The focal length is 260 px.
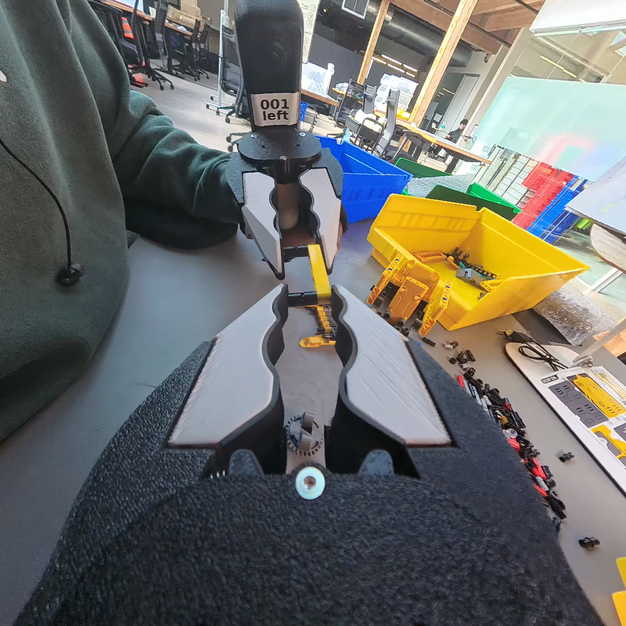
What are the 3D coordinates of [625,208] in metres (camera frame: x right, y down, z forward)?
(0.336, -0.113, 0.283)

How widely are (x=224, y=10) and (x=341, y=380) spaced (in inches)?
202.52

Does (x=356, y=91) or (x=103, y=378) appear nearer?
(x=103, y=378)

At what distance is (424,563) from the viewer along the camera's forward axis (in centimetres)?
4.2

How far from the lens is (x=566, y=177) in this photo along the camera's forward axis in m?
3.840

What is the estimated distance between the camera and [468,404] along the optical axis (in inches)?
2.83

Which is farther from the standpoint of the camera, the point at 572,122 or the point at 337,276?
the point at 572,122

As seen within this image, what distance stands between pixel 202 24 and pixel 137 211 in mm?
6900

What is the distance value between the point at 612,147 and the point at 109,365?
5.397m

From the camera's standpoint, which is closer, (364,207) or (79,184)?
(79,184)

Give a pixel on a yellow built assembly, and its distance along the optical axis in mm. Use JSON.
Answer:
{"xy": [406, 291], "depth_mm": 266}

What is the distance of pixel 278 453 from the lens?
184mm

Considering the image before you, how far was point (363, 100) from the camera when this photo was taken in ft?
13.855

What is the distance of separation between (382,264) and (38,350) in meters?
0.416

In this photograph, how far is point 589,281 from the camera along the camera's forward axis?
331.3 cm

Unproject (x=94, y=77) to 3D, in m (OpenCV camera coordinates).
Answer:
(-0.214, -0.230, 0.257)

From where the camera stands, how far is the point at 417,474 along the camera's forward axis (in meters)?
0.057

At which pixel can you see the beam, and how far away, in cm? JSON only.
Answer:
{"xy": [318, 271], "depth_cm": 15.5}

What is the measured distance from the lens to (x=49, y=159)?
0.183 metres
